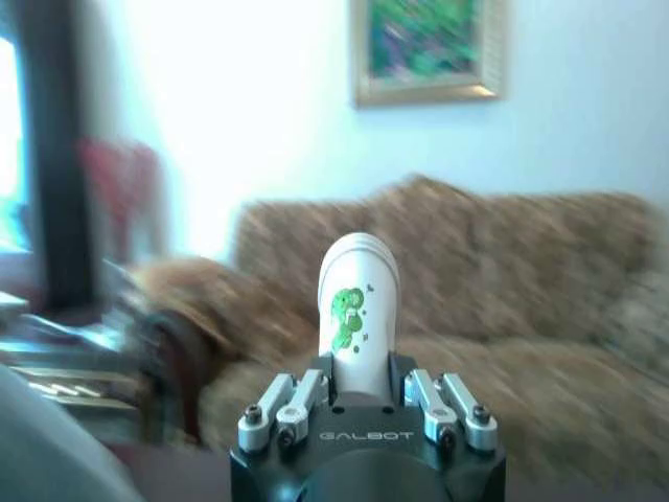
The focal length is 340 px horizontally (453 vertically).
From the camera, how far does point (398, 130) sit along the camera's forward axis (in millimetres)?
2052

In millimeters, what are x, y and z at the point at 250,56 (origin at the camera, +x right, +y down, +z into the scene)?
(-565, -953, 2164)

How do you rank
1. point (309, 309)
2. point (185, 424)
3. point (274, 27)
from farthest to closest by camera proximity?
point (274, 27)
point (309, 309)
point (185, 424)

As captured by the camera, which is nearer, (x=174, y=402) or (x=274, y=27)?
(x=174, y=402)

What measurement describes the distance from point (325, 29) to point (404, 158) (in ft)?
2.496

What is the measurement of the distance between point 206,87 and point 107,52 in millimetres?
761

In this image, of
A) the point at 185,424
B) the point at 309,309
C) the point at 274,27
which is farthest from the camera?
the point at 274,27

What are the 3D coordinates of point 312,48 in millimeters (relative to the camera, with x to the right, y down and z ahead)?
(-165, -962, 2098)

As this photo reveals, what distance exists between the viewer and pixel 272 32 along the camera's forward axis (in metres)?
2.127

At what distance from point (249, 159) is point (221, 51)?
0.548 m

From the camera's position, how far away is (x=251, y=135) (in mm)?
2205

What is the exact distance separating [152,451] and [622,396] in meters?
1.449

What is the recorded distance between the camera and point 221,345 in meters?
1.380

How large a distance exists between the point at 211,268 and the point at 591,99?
224.3cm

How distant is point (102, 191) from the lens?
7.012ft

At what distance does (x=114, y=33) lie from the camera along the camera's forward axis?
229.7 centimetres

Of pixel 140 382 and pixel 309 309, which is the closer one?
pixel 140 382

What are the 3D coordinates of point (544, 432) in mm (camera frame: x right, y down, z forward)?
(642, 414, 1056)

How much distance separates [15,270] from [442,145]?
8.759ft

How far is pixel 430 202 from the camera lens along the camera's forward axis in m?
1.795

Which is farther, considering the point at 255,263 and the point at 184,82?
the point at 184,82

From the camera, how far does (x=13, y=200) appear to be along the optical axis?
2.085m

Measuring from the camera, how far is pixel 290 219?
1.883 metres
